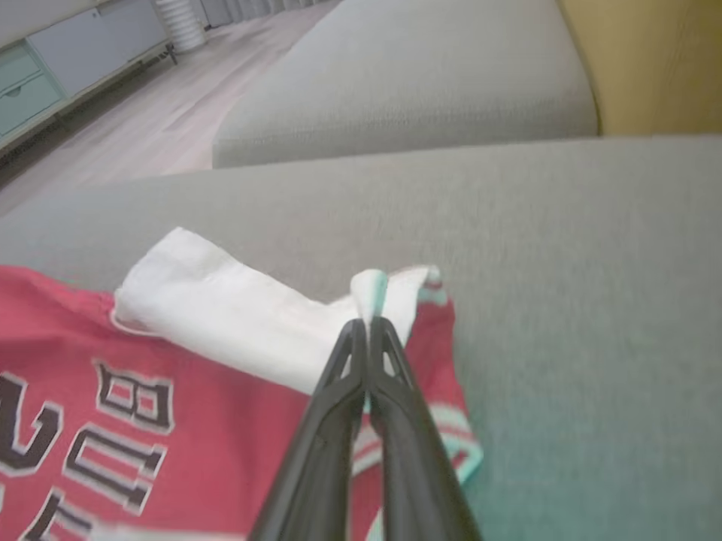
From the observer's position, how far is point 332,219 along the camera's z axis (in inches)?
10.78

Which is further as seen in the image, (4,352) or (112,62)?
(112,62)

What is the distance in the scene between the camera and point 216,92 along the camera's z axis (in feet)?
6.691

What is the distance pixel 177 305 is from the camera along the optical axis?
137mm

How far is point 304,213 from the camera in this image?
0.951ft

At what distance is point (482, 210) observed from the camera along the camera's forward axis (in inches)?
9.63

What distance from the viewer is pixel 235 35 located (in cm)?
312.3

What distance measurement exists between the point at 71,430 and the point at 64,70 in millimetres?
2658

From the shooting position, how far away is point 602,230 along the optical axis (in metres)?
0.209

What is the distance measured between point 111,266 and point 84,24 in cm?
270.5

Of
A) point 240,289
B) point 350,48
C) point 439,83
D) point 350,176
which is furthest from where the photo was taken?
point 350,48

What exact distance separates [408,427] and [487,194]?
0.730 ft

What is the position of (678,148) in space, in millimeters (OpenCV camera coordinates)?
(226, -87, 262)

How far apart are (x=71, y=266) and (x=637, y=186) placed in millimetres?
436

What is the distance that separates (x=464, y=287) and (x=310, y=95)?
0.470 meters

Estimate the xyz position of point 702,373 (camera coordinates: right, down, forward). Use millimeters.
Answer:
(138, 41, 141)

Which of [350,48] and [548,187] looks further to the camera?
[350,48]

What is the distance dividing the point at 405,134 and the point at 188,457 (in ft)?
1.447

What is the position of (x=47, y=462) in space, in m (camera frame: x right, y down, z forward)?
(-0.162, 0.099, 0.179)

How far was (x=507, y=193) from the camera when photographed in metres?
0.255

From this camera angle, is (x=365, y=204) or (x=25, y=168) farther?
(x=25, y=168)

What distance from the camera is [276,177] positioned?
35.6 cm

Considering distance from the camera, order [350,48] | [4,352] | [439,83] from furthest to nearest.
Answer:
[350,48], [439,83], [4,352]
